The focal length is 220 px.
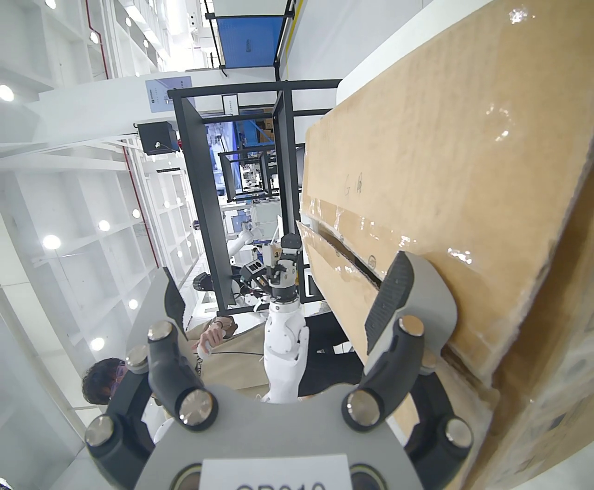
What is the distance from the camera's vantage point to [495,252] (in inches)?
2.41

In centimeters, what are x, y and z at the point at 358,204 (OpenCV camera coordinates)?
(4.7, -2.8, 15.4)

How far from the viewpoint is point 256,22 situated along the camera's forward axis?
115.22 inches

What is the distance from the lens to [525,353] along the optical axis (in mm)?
59

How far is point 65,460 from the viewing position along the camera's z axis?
2.850 meters

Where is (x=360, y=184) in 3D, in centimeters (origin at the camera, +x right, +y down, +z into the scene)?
(4.8, -4.0, 14.9)

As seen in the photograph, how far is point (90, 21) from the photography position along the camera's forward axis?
10.565ft

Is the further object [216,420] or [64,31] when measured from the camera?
[64,31]

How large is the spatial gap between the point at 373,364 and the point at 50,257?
15.918 feet

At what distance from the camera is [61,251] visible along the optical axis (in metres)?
3.417

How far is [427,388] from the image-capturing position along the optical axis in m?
0.072

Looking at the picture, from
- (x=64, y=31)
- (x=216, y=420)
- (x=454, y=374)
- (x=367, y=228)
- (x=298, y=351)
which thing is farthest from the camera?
(x=64, y=31)

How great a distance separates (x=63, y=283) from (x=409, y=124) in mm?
4924

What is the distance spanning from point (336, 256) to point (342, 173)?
76 millimetres

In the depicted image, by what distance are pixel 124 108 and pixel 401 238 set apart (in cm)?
442.9

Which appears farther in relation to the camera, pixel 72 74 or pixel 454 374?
pixel 72 74

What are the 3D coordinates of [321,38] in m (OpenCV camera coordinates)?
(0.323, -2.016, 2.041)

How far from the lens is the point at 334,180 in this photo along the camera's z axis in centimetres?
19.7

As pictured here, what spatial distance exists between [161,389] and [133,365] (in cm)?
1.8

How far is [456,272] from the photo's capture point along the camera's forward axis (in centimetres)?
7.6

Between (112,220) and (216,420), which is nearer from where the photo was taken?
(216,420)

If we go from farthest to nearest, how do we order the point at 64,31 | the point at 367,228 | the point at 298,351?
the point at 64,31 → the point at 298,351 → the point at 367,228
